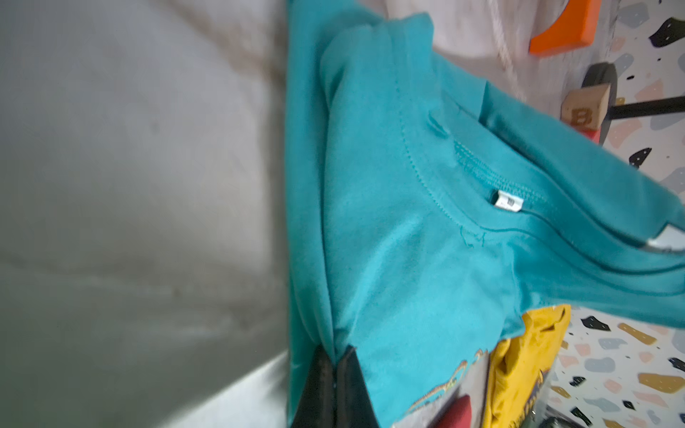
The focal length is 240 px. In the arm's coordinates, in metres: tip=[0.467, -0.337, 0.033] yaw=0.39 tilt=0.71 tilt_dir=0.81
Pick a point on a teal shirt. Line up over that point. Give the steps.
Teal shirt: at (407, 222)
Going straight down, the gripper lands at: (324, 341)
Error right in the image ≈ 0.026 m
Error up in the image ≈ 0.049 m
Image right, in the arm's axes = (cos(yaw), sin(yaw)) = (cos(0.39), sin(0.39)) = (0.925, 0.380)
Image up, in the arm's axes = (-sin(yaw), cos(yaw)) = (-0.380, 0.925)
Move = error right × image right + error up × image up = 0.026 × (0.925, 0.380) + 0.049 × (-0.380, 0.925) = (0.005, 0.055) m
New position = tip + move = (0.467, -0.337) + (0.005, 0.055) = (0.472, -0.282) m
Length of the move = √(0.005² + 0.055²) = 0.055 m
Already lined up (within 0.02 m)? 0.055 ≥ 0.02, so no
